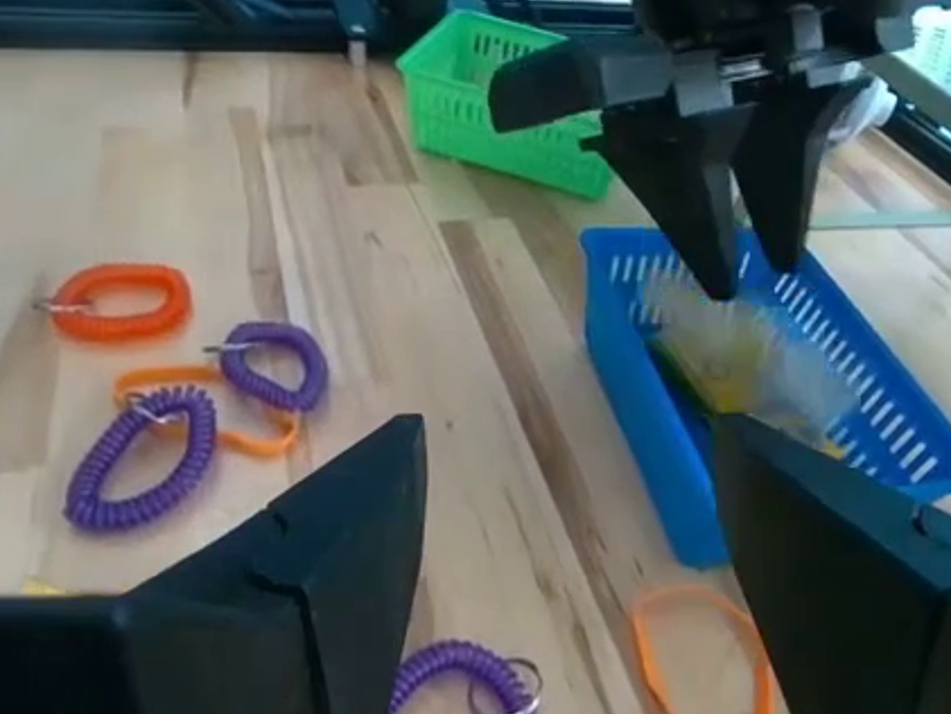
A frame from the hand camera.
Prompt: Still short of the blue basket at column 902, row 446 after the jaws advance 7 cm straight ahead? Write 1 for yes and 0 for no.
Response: 1

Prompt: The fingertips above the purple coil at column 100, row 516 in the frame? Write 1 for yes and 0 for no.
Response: 1

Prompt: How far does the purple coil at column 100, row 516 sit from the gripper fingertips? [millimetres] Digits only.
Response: 210

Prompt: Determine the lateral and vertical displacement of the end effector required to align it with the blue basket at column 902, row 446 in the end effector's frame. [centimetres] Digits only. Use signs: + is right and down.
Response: (14.3, 9.6)

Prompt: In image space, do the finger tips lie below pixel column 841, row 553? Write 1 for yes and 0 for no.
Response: 0

